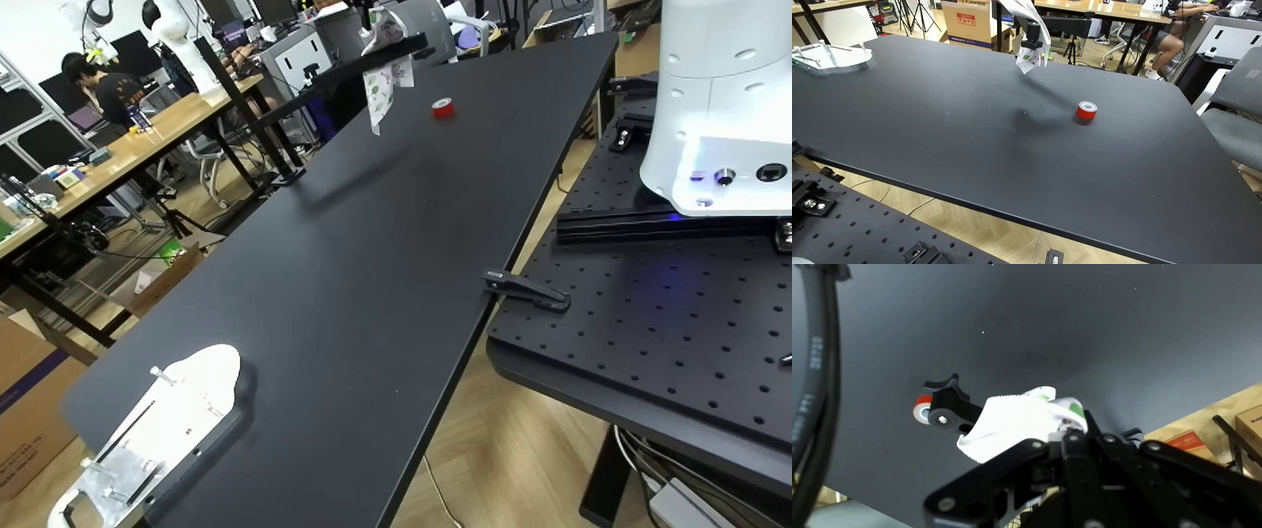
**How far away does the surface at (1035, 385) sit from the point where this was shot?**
50.1 centimeters

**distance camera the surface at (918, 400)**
48.3 centimeters

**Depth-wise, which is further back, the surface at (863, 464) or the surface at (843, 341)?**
the surface at (863, 464)

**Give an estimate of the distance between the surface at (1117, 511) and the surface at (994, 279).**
36.6 centimeters

